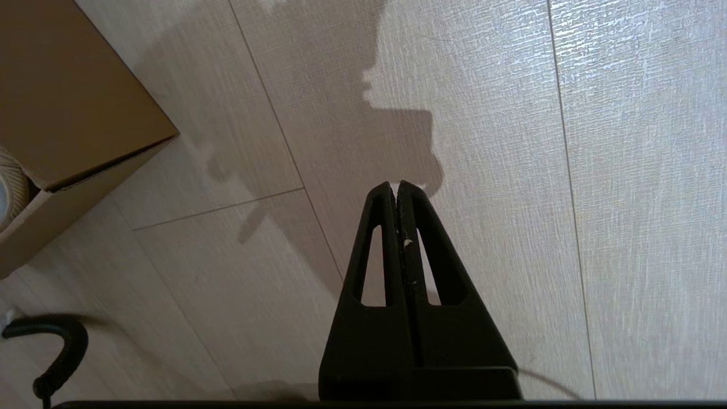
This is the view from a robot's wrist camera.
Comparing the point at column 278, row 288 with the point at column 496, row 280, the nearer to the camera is the point at column 496, row 280.
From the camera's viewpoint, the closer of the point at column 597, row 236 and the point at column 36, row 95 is the point at column 36, row 95.
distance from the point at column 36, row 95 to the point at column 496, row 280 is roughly thirty-seven centimetres
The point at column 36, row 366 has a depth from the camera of fifty-six centimetres.
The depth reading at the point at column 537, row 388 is thirty-eight centimetres.
